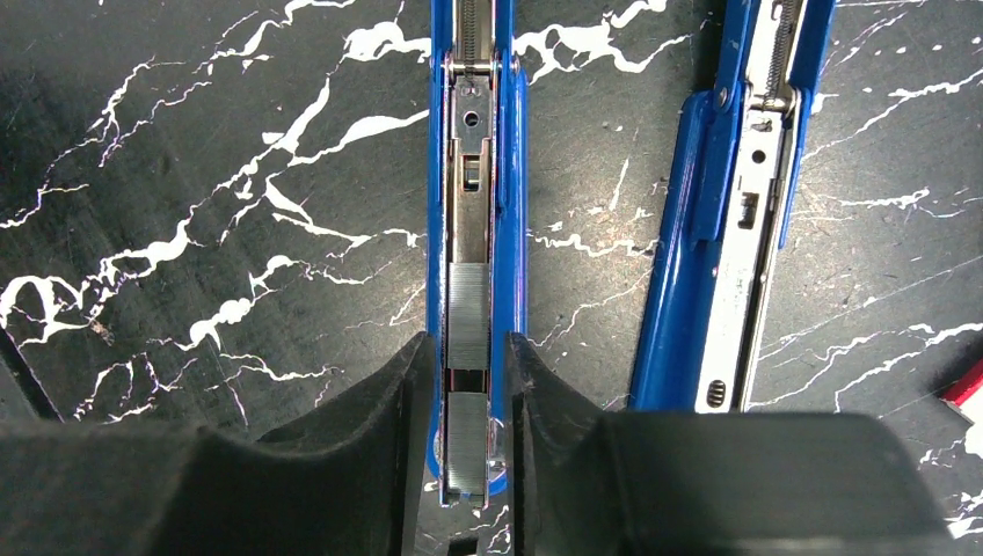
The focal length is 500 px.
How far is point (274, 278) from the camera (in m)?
0.186
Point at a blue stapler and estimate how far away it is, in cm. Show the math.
Location: (745, 118)
Edge pixels: (669, 191), (788, 216)
Span in the image = sqrt((788 - 669)^2 + (216 - 191)^2) = 122 px
True span ≈ 3.7 cm
Depth = focal length * true span / span in the image = 500 * 3.7 / 122 = 15.2 cm
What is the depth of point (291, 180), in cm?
18.0
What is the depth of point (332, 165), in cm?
17.8
